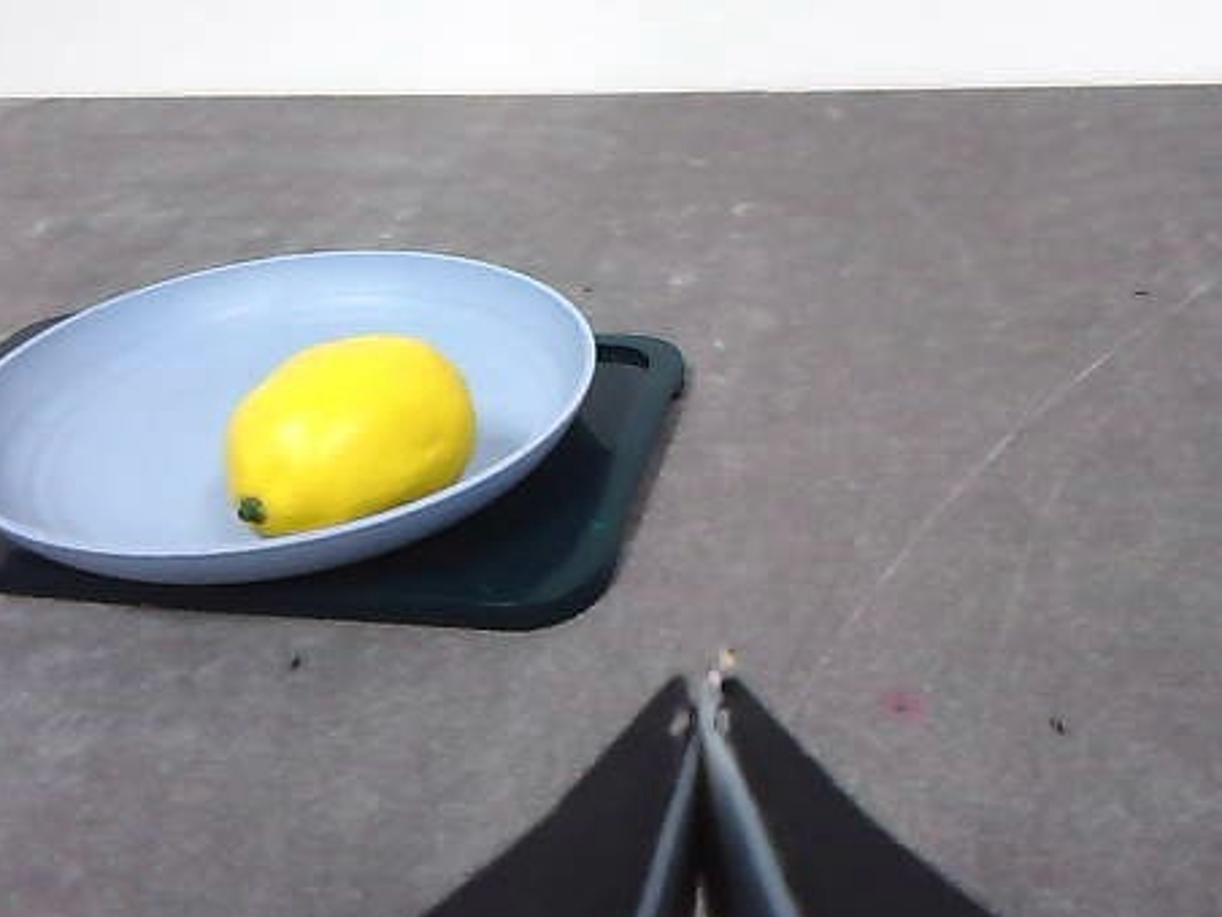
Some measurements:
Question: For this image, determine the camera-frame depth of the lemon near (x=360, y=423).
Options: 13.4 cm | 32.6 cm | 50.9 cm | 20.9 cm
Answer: 32.6 cm

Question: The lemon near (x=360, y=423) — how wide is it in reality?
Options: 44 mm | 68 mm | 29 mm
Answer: 68 mm

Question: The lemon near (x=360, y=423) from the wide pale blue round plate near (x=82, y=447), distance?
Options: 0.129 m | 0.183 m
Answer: 0.129 m

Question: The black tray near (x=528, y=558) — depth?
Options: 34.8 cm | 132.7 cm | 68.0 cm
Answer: 34.8 cm

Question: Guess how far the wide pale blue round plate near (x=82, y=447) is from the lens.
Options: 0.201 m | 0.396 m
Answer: 0.396 m

